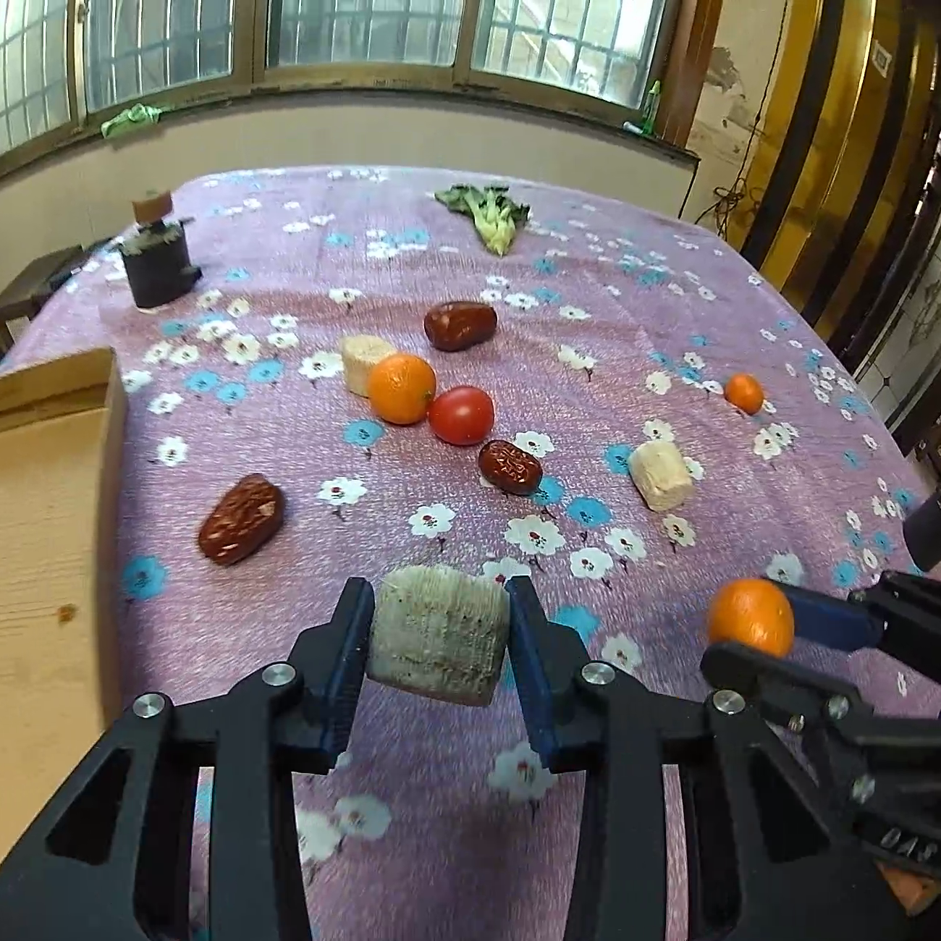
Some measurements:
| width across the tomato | 34 millimetres |
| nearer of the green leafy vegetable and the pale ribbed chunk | the pale ribbed chunk |
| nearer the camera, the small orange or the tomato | the tomato |
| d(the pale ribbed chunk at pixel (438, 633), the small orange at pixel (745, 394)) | 306 millimetres |
